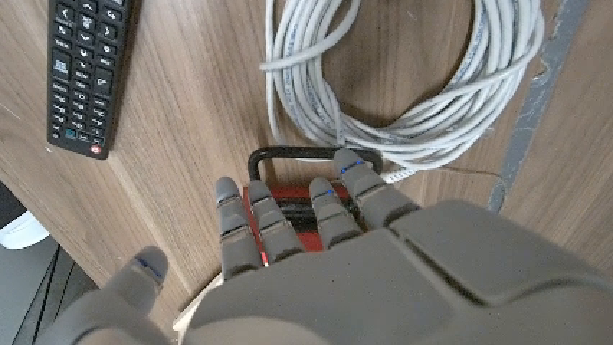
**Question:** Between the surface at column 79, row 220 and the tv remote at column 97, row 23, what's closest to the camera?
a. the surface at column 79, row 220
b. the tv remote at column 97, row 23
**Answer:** b.

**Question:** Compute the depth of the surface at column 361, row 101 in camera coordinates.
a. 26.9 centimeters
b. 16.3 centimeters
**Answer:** a.

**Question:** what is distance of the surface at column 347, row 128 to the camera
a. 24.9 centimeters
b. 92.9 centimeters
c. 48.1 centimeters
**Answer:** a.

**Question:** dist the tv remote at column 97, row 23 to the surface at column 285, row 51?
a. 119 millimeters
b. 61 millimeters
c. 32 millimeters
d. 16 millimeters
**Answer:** a.

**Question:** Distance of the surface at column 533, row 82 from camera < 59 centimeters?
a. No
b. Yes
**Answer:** b.

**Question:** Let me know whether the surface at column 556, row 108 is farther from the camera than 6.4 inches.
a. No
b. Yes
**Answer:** b.

